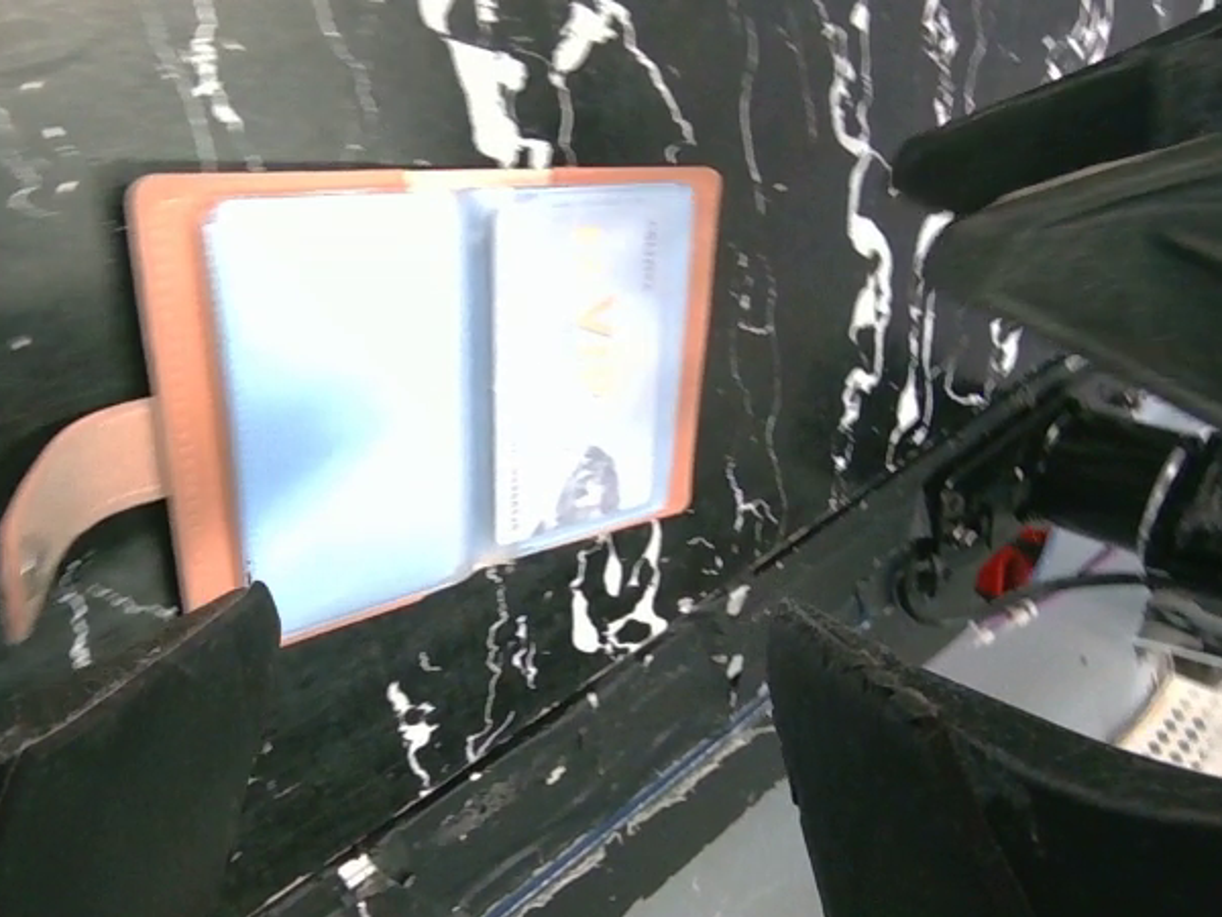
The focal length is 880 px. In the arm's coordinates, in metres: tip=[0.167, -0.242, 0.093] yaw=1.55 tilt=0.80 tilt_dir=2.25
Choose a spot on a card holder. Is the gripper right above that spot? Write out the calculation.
Card holder: at (426, 331)
Where the gripper would land: (331, 485)
Error right in the picture ≈ 0.026 m
Error up in the picture ≈ 0.032 m
Picture right, in the arm's axes = (cos(yaw), sin(yaw)) = (cos(1.55), sin(1.55)) = (0.021, 1.000)
Picture up, in the arm's axes = (-sin(yaw), cos(yaw)) = (-1.000, 0.021)
Move = error right × picture right + error up × picture up = 0.026 × (0.021, 1.000) + 0.032 × (-1.000, 0.021) = (-0.031, 0.027) m
New position = tip + move = (0.167, -0.242) + (-0.031, 0.027) = (0.136, -0.215) m
Distance to move = √((-0.031)² + 0.027²) = 0.041 m
Lined up (within 0.02 m)? 0.041 ≥ 0.02, so no
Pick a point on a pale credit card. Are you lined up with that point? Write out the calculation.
Pale credit card: at (589, 276)
Where the gripper would land: (331, 485)
Error right in the picture ≈ 0.073 m
Error up in the picture ≈ 0.040 m
Picture right, in the arm's axes = (cos(yaw), sin(yaw)) = (cos(1.55), sin(1.55)) = (0.021, 1.000)
Picture up, in the arm's axes = (-sin(yaw), cos(yaw)) = (-1.000, 0.021)
Move = error right × picture right + error up × picture up = 0.073 × (0.021, 1.000) + 0.040 × (-1.000, 0.021) = (-0.038, 0.074) m
New position = tip + move = (0.167, -0.242) + (-0.038, 0.074) = (0.129, -0.168) m
Distance to move = √((-0.038)² + 0.074²) = 0.083 m
Lined up (within 0.02 m)? 0.083 ≥ 0.02, so no
